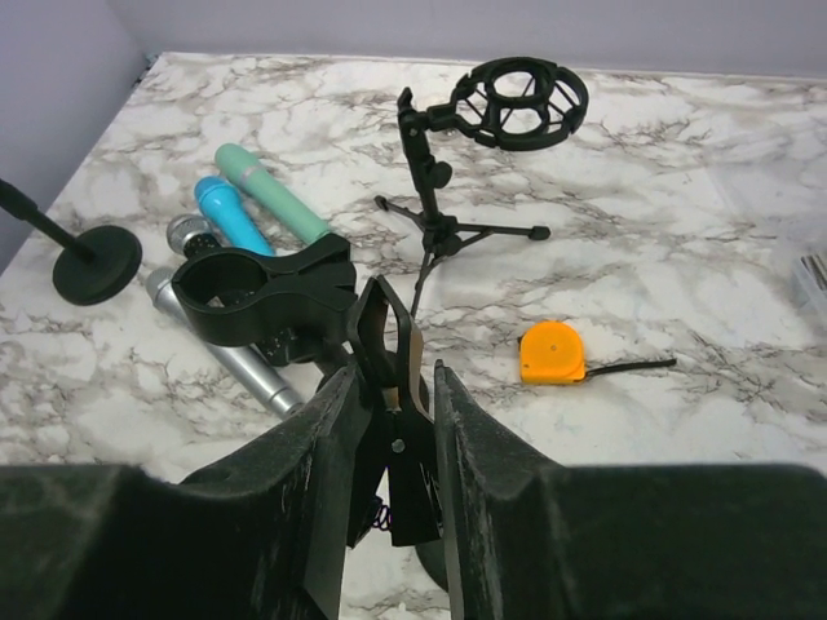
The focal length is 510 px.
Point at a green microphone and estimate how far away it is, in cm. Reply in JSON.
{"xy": [237, 162], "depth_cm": 60.6}
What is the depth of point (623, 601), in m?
0.03
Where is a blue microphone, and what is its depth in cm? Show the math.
Pixel: (220, 199)
Edge pixels: (218, 228), (246, 212)
Apparent size = sqrt((246 - 218)^2 + (228 - 212)^2) = 32 px
Real size ≈ 3.6 cm
Depth = focal length * real size / apparent size = 510 * 3.6 / 32 = 57.4 cm
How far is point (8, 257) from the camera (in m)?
0.68
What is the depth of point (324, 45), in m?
0.74
